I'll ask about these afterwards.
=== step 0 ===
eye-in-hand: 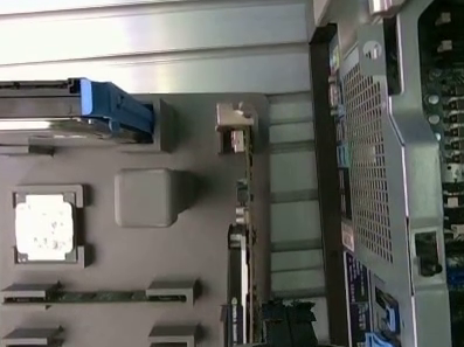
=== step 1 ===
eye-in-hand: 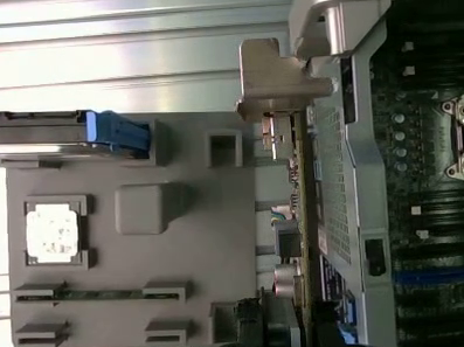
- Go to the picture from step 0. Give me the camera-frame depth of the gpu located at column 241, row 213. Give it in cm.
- Around 29.8 centimeters.
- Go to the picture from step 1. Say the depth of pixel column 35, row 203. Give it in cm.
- I'd say 40.2 centimeters.
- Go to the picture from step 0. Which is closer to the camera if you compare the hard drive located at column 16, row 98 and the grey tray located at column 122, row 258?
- The hard drive is closest.
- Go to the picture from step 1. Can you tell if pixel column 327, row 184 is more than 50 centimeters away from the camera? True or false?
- False.
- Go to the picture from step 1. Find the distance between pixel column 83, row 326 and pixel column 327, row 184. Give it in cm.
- Straight line: 25.3 centimeters.
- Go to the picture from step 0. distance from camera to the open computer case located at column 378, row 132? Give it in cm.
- I'd say 23.4 centimeters.
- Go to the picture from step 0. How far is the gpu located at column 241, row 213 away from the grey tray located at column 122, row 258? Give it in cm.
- I get 12.5 centimeters.
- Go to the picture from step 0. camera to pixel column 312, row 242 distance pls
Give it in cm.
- Approximately 36.9 centimeters.
